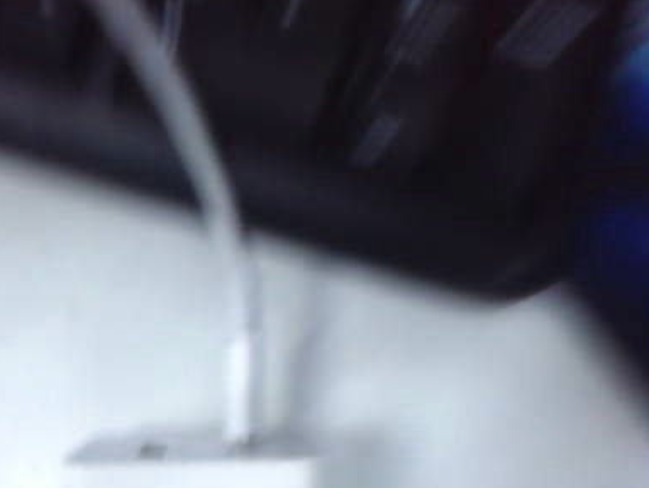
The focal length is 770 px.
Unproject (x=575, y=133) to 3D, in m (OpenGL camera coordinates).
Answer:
(0.042, 0.019, -0.137)

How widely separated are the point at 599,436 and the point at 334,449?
0.055 metres

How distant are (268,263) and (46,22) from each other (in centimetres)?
6.2

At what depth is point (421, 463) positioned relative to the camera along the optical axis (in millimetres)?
158

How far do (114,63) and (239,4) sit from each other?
0.023 metres

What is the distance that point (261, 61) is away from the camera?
13.1cm

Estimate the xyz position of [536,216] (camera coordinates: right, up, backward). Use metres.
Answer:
(0.036, 0.005, -0.135)

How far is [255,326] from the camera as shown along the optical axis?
158mm

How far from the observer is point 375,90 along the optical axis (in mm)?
132

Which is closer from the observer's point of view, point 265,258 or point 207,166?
point 207,166

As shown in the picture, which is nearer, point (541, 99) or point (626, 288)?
point (541, 99)

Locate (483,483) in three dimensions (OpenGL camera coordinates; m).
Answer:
(0.033, -0.050, -0.159)

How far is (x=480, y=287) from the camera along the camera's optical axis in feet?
0.459

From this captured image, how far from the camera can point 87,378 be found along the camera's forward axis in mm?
154

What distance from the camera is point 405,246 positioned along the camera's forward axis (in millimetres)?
135

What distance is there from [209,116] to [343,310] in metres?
0.052

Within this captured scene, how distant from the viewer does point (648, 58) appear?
0.160 meters

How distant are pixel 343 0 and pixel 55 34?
0.159 ft

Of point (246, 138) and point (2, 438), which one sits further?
point (2, 438)

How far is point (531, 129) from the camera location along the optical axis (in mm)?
134

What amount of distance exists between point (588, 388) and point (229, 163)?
0.294ft
